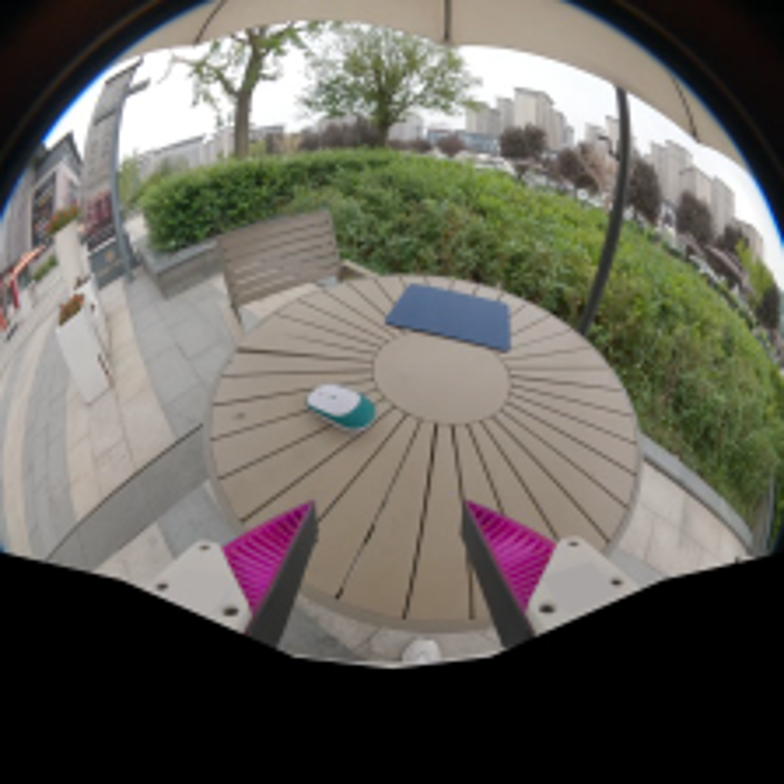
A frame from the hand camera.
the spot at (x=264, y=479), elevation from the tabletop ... 0.0 inches
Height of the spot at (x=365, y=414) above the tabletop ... 1.0 inches
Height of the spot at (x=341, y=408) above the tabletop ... 1.3 inches
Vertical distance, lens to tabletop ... 13.0 inches
